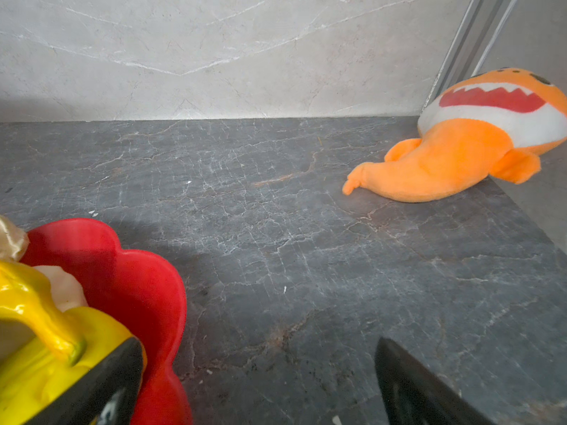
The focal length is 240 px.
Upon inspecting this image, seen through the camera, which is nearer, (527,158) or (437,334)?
(437,334)

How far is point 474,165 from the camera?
0.787ft

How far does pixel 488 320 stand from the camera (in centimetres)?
19.6

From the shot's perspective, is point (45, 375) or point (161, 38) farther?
point (161, 38)

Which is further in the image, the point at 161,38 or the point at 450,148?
the point at 161,38

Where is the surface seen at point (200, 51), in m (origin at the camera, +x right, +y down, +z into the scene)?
(-0.131, -0.234, 0.361)

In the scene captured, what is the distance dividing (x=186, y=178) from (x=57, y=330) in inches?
8.57

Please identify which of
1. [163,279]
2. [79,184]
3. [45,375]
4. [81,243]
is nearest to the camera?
[45,375]

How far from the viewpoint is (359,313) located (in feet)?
0.635

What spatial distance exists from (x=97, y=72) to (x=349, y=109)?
1.401 feet

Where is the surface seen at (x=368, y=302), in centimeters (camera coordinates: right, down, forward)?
(6.8, 6.8, 20.0)

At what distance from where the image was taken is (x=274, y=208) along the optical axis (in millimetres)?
266

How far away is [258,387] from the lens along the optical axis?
0.156 meters

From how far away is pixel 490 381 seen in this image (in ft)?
0.554

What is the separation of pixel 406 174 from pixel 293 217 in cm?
12.2

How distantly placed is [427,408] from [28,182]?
0.429 m

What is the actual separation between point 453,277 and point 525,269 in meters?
0.067

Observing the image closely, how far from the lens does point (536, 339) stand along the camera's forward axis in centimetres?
18.9

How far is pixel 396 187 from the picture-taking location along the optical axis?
0.261 metres

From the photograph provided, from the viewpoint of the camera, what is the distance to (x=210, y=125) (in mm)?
384

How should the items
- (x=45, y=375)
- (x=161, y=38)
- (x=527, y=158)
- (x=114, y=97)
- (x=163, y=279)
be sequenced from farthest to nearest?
1. (x=114, y=97)
2. (x=161, y=38)
3. (x=527, y=158)
4. (x=163, y=279)
5. (x=45, y=375)

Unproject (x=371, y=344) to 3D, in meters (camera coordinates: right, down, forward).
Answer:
(0.063, 0.090, 0.179)

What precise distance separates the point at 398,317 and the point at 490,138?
18.2cm
